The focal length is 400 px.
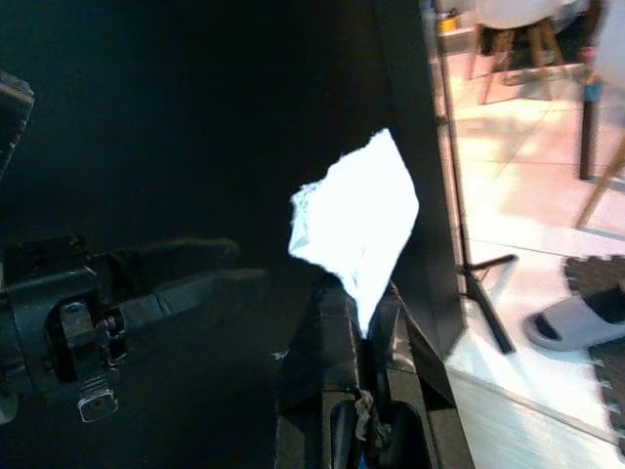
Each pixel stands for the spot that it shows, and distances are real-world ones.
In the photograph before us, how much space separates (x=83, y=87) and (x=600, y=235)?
124.5 centimetres

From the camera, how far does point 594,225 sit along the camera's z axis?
3.677ft

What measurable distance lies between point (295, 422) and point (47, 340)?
0.396 ft

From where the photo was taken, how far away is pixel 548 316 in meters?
0.88

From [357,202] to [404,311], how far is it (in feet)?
0.10

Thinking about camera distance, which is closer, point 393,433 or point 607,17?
point 393,433

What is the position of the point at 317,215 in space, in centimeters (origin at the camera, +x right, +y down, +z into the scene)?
(0.1, -0.3, 9.8)

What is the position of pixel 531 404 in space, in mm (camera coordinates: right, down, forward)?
(439, 352, 796)

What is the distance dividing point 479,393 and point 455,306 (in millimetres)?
186

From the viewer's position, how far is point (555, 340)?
33.52 inches

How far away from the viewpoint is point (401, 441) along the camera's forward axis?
0.06 m

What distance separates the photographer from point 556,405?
0.78 m

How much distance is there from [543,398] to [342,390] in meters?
0.92

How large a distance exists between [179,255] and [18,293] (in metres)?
0.08

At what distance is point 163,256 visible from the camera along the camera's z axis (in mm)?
205

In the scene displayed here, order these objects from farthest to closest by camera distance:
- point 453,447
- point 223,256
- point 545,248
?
point 545,248
point 223,256
point 453,447

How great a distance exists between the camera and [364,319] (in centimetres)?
7.9

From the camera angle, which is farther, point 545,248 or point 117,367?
point 545,248

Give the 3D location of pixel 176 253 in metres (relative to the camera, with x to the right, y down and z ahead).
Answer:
(-0.073, 0.013, 0.213)

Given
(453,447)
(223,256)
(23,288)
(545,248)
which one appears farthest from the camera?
(545,248)

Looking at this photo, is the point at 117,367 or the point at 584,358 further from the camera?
the point at 584,358

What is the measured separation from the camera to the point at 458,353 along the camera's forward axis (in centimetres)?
92.5

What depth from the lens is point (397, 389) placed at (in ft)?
0.21
